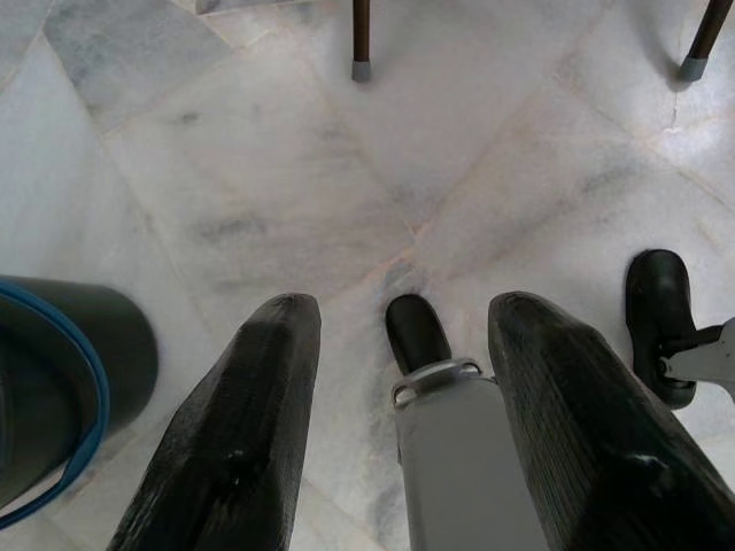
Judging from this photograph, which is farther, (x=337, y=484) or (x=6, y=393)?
(x=337, y=484)

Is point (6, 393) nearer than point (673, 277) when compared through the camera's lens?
Yes

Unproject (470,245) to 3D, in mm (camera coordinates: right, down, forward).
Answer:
(131, -42, 626)

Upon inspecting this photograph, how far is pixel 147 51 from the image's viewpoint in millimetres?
675

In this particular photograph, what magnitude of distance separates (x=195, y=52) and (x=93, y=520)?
70.2 cm

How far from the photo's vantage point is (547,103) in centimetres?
61.9

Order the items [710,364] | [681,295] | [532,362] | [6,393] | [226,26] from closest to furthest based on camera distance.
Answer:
[532,362] < [6,393] < [710,364] < [681,295] < [226,26]

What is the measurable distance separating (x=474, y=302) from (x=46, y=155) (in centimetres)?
66.5

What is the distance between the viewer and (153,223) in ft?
2.210

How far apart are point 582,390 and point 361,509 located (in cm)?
65.4

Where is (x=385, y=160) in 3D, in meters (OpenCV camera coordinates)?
(0.018, -0.158, 0.635)

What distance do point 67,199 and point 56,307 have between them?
0.893ft

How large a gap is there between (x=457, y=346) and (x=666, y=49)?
47.3cm

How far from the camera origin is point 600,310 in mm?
612

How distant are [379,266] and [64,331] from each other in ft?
1.201

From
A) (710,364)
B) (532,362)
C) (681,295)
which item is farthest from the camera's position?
(681,295)

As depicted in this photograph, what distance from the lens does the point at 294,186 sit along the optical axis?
64.9 cm

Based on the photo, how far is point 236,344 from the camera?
0.240 feet

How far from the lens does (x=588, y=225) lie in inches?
24.14

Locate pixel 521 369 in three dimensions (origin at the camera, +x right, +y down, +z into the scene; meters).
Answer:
(0.026, 0.016, 0.083)

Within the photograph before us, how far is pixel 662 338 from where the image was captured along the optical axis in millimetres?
564

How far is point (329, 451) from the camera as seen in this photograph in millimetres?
646

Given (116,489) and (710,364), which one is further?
(116,489)
